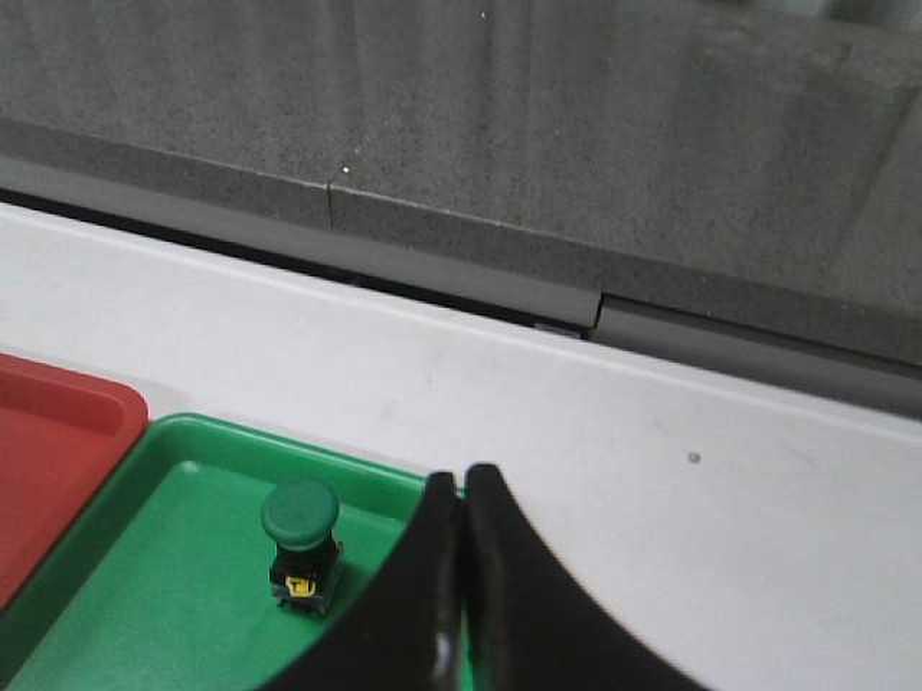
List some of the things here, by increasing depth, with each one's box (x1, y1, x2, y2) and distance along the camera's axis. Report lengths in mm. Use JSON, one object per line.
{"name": "black bottle with green cap", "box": [261, 479, 343, 615], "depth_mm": 355}
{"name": "green tray", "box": [0, 415, 424, 691], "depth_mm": 406}
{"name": "red tray", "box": [0, 354, 148, 609], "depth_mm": 480}

